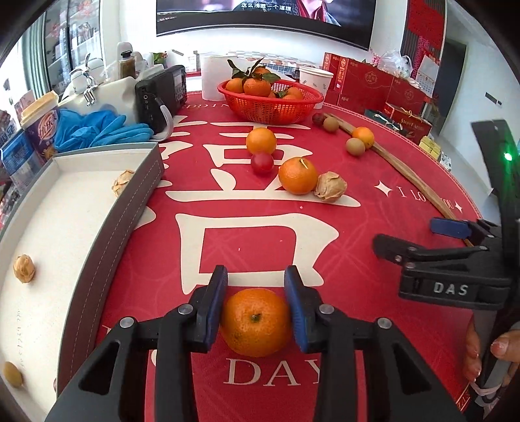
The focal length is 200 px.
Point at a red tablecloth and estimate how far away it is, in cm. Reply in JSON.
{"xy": [260, 247], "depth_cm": 14.5}
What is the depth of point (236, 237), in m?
0.15
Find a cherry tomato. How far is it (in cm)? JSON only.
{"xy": [262, 162], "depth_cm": 18.4}
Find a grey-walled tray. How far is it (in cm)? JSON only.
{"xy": [107, 234], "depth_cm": 10.6}
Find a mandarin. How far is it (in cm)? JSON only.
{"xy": [257, 321], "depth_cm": 8.7}
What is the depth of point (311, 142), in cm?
25.1
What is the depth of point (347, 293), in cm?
12.3
